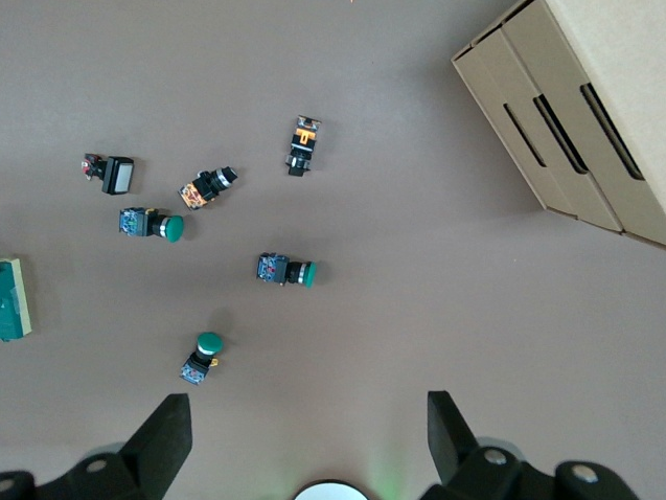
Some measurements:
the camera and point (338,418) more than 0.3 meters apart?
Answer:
Yes.
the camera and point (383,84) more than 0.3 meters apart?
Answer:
Yes.
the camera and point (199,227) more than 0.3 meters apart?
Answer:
Yes.
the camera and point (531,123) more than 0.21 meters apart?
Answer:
Yes.
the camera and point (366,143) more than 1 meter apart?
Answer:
No.
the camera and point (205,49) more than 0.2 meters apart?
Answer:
Yes.
